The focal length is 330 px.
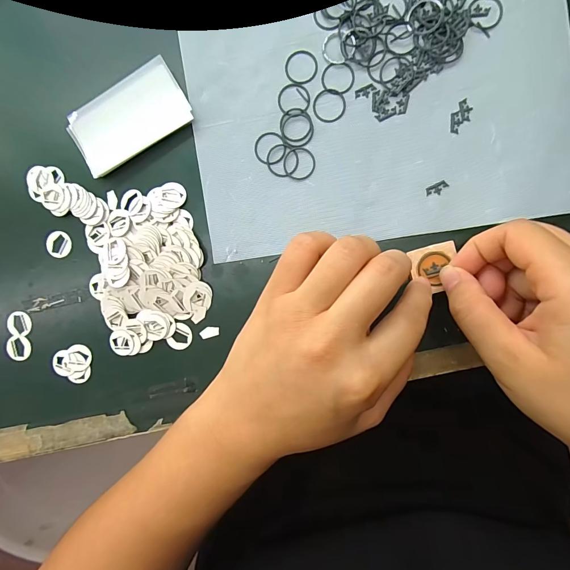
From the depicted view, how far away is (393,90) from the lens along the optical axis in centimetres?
20.7

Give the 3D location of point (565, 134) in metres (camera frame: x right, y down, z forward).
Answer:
(0.169, -0.090, 0.199)

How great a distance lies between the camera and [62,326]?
23.6 cm

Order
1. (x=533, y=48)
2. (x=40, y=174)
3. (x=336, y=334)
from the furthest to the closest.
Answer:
(x=40, y=174), (x=533, y=48), (x=336, y=334)

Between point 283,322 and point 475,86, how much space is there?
0.188 m

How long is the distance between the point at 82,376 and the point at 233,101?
0.214 metres

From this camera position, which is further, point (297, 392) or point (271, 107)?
point (271, 107)

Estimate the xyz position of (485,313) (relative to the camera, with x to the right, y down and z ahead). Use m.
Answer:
(0.101, 0.015, 0.168)

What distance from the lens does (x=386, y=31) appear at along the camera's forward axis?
0.675 ft

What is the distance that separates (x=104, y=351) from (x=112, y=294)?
0.041m

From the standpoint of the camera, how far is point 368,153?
0.693 feet

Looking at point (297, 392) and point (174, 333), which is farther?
point (174, 333)

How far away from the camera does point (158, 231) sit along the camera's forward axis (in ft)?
0.721

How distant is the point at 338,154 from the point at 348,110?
2.8 centimetres

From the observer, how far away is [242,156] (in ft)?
0.715

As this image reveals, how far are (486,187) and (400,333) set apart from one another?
4.65 inches

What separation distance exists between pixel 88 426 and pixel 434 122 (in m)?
0.309

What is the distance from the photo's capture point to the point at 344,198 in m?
0.214

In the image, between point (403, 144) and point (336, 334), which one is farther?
point (403, 144)

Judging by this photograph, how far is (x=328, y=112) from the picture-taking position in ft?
0.694

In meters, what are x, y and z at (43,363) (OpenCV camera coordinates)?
(-0.172, 0.055, 0.235)

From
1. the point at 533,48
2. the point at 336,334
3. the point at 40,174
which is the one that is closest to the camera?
the point at 336,334

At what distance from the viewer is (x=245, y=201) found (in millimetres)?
220
